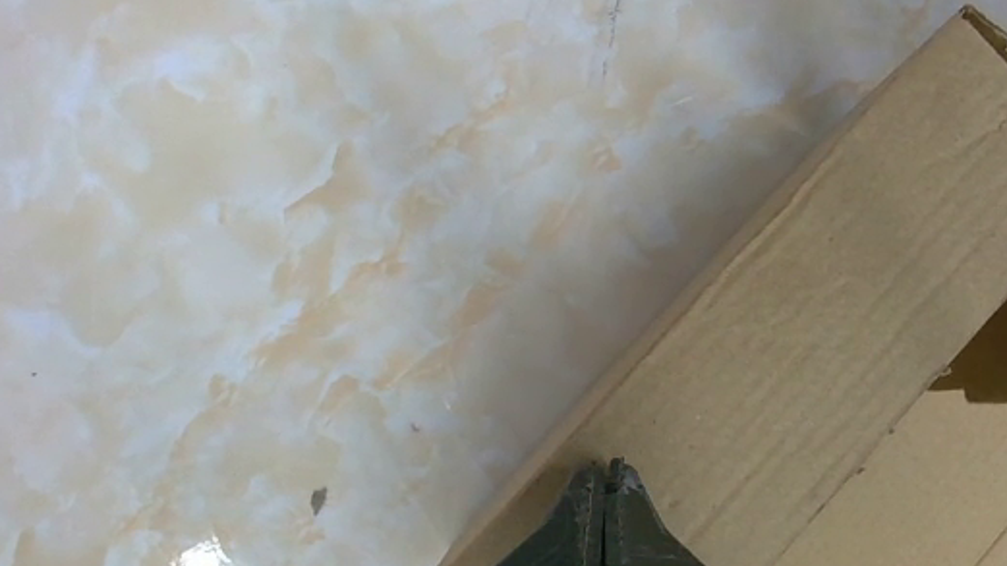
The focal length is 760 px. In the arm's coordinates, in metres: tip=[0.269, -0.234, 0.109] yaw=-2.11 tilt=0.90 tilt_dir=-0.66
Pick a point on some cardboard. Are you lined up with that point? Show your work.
Cardboard: pixel (756, 396)
Where the gripper would land, going straight down: (566, 454)
Error right in the picture ≈ 0.031 m
Error up in the picture ≈ 0.017 m
Picture right, in the arm's axes = (cos(yaw), sin(yaw)) = (cos(-2.11), sin(-2.11)) = (-0.513, -0.858)
Picture up, in the arm's axes = (-sin(yaw), cos(yaw)) = (0.858, -0.513)
Move = error right × picture right + error up × picture up = 0.031 × (-0.513, -0.858) + 0.017 × (0.858, -0.513) = (-0.001, -0.035) m
Goal = tip + move = (0.269, -0.234) + (-0.001, -0.035) = (0.268, -0.269) m
Length of the move = √((-0.001)² + (-0.035)²) = 0.035 m
Lined up (within 0.02 m)? 0.035 ≥ 0.02, so no
